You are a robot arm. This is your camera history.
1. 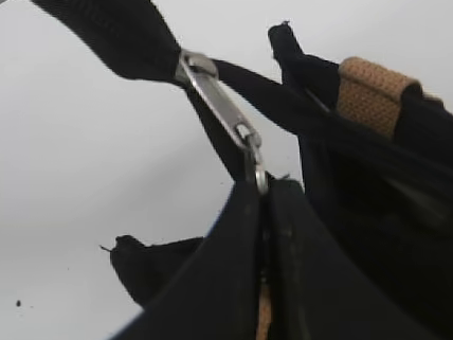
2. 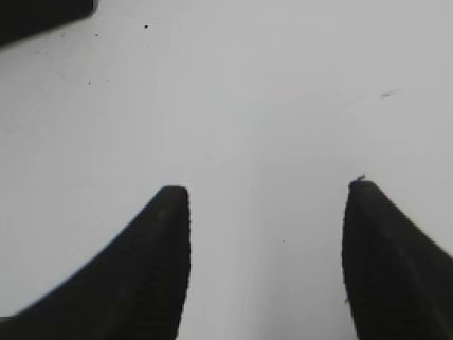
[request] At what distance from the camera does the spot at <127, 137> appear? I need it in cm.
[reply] Around 36.4 cm
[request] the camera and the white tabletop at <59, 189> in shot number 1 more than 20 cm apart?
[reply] Yes
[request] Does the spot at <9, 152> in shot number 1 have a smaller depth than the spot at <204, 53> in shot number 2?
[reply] No
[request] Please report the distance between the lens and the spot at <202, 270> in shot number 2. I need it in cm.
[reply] Around 31.3 cm
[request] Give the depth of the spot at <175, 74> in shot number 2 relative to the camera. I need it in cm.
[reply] Around 37.8 cm
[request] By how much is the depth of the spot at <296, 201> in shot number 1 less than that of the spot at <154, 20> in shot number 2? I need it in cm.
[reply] 29.7 cm
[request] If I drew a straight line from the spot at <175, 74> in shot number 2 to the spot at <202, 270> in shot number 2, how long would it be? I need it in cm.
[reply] Around 14.5 cm
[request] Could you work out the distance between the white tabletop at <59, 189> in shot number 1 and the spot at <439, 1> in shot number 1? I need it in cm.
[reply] Around 36.1 cm
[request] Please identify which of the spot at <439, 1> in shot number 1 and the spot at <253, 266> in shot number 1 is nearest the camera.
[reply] The spot at <253, 266> in shot number 1
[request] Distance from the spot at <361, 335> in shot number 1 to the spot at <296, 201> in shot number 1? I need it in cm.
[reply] Around 4.3 cm
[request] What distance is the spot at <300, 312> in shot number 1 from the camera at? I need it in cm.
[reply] Around 7.3 cm
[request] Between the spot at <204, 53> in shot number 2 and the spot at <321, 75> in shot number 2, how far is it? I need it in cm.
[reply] Around 9.0 cm
